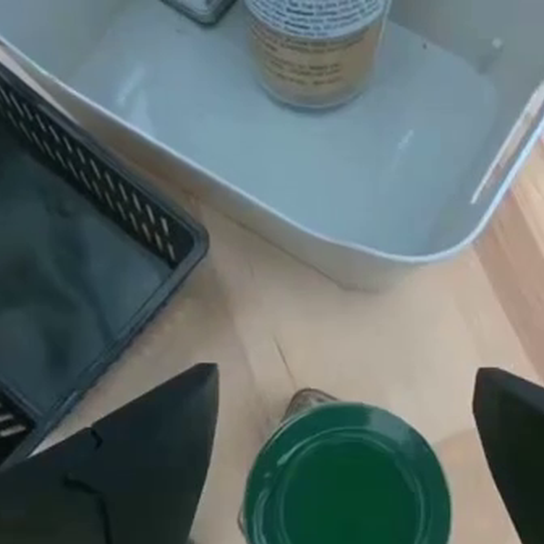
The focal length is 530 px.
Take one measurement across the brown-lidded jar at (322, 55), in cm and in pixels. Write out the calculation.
Real size ≈ 5.0 cm
Opposite edges: (253, 55), (374, 55)
Size in pixels = 374 - 253 = 121 px
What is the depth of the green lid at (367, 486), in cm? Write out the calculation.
Real size ≈ 4.3 cm
Opposite edges: (246, 486), (447, 486)
Size in pixels = 447 - 246 = 201 px
Depth = focal length · real size / size in pixels = 530 · 4.3 / 201 = 11.3 cm
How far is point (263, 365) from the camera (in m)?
0.223
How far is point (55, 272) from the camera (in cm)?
22.6
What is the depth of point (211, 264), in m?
0.231
